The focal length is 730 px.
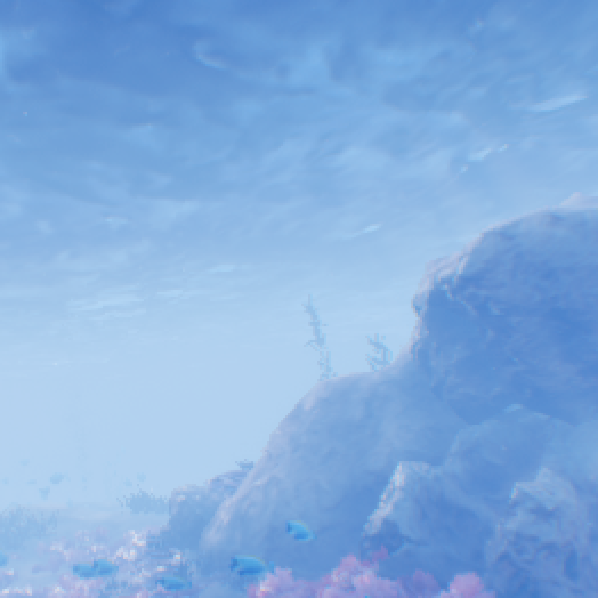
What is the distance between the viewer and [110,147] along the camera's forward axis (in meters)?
18.5

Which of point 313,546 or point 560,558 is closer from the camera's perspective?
point 560,558

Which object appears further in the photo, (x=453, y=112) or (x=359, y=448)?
(x=453, y=112)

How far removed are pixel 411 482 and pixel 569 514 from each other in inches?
102

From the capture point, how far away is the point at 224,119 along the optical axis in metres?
18.2

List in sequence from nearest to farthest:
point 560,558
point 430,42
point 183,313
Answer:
1. point 560,558
2. point 430,42
3. point 183,313

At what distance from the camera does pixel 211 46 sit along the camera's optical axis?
14.7 metres

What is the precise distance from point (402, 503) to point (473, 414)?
325 cm

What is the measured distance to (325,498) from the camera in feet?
52.7

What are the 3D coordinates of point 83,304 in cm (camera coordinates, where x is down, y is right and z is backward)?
(34, -1192, -3886)

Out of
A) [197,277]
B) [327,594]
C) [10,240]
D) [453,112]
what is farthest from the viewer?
[197,277]

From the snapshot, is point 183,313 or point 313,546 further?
point 183,313

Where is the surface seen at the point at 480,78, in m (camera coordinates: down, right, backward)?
(-4.89, 3.88, -18.89)

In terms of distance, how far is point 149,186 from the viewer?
21.9 m

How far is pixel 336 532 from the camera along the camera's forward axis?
623 inches

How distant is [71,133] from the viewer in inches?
677

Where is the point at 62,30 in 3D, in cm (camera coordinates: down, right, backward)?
(-469, -425, -1302)

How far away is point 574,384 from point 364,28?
7827mm

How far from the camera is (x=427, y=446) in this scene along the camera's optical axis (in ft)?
52.8

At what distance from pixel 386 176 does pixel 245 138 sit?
22.7ft

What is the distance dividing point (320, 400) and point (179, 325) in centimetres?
3576

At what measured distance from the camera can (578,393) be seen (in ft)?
49.7

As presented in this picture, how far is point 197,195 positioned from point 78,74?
908 centimetres
